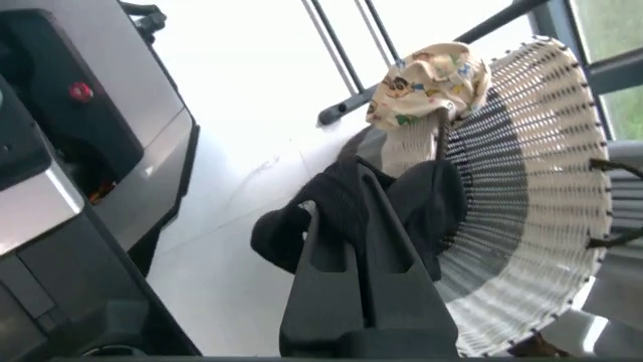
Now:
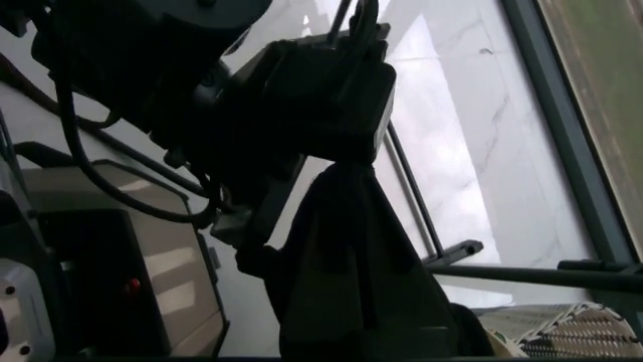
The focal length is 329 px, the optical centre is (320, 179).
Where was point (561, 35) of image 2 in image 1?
out of view
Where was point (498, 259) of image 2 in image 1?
hidden
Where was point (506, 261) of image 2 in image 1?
hidden
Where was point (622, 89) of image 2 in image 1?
out of view
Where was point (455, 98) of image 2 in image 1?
out of view
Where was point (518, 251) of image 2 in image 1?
hidden
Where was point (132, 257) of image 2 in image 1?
[72, 61]
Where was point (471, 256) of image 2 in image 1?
hidden
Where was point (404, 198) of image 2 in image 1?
[360, 15]
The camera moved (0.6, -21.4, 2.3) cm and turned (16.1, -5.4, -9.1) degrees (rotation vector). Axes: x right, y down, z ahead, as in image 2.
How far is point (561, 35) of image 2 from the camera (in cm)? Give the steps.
Same point in image 1: out of view, so can't triangulate
Depth by eye ≈ 111.5 cm
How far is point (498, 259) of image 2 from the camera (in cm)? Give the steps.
Same point in image 1: hidden, so can't triangulate
Depth by eye ≈ 97.9 cm
